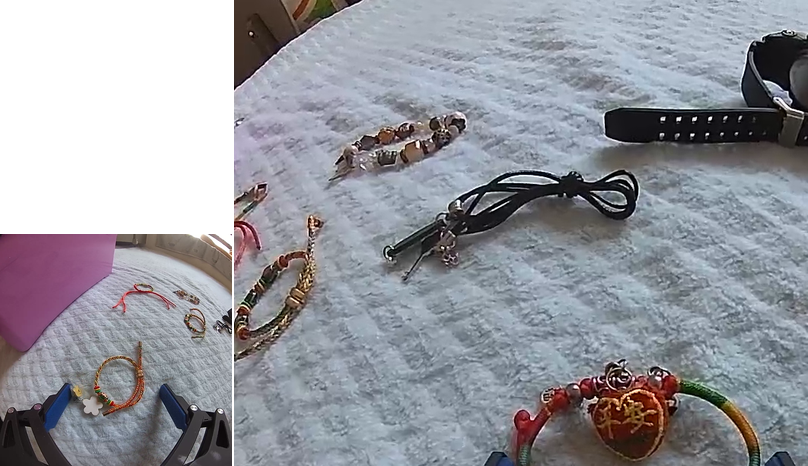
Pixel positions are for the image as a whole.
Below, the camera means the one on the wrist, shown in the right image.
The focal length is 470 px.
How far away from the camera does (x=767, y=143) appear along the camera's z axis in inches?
7.78

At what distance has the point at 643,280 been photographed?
0.151 meters

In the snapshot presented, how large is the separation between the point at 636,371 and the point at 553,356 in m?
0.026

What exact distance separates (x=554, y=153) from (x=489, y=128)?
0.055 metres

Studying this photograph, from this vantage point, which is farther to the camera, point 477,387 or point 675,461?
point 477,387

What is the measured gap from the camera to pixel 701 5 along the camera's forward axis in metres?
0.379

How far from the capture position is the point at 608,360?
13.2 cm

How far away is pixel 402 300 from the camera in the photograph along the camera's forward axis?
174mm

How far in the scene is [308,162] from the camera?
30.3 cm

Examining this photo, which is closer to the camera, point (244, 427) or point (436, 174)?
point (244, 427)

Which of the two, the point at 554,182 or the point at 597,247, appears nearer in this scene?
the point at 597,247

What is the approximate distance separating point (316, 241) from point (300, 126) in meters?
0.196

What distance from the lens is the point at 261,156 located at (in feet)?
1.165

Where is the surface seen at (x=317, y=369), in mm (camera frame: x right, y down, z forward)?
(-80, 46, 162)

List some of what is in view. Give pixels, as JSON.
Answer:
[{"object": "heart-charm bracelet", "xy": [637, 460]}]

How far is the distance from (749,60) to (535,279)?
0.514 ft

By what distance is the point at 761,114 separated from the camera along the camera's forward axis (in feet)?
0.622

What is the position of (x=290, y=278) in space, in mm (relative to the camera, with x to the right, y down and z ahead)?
(-113, 14, 209)
